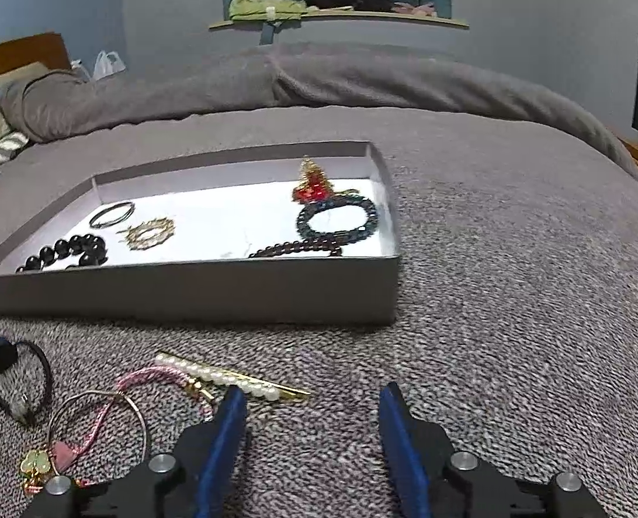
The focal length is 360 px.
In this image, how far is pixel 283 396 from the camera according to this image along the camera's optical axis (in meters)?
0.133

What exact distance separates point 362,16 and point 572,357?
2363 millimetres

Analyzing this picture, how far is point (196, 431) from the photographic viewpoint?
0.281 ft

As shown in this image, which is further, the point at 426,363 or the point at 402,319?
the point at 402,319

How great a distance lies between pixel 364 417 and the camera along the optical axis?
0.124 m

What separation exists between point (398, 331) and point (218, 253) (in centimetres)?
12.7

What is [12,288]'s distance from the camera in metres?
0.166

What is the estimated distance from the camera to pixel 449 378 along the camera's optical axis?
5.18 inches

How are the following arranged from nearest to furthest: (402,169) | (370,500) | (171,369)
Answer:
(370,500), (171,369), (402,169)

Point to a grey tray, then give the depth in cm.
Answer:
[197,292], 15.8 cm

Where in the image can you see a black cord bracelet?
(42, 374)

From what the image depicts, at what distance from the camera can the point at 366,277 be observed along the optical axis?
14.8cm

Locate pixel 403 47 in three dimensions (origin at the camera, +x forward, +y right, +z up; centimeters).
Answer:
(119.8, 32.5, 83.1)

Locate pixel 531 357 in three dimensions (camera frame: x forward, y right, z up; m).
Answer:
(0.135, 0.095, -0.040)

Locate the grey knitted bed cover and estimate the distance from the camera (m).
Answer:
(548, 333), 0.144 m

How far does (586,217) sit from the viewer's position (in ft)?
0.820

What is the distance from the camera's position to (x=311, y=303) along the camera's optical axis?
0.157 metres

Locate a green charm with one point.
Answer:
(35, 463)

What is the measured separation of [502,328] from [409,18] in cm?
234.6

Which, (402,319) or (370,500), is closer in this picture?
(370,500)

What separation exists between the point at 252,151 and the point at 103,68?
2217 millimetres

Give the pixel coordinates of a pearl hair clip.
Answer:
(226, 380)
